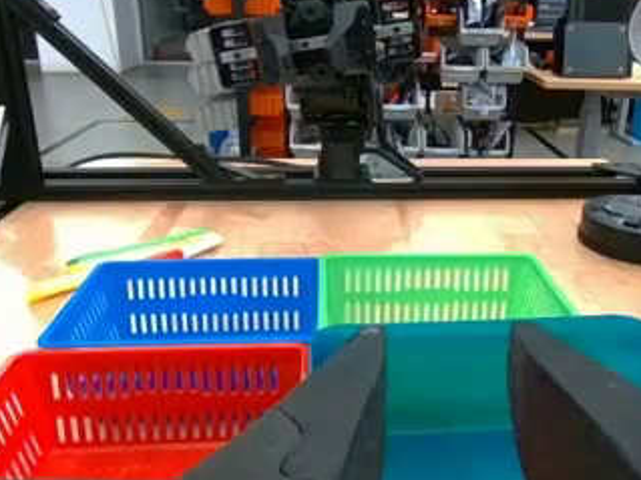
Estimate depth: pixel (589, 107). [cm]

246.3cm

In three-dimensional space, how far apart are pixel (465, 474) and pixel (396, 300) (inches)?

6.0in

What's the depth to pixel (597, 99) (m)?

2.429m

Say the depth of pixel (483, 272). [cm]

45.1cm

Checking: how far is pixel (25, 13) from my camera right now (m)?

0.687m

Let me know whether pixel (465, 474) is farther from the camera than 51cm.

no

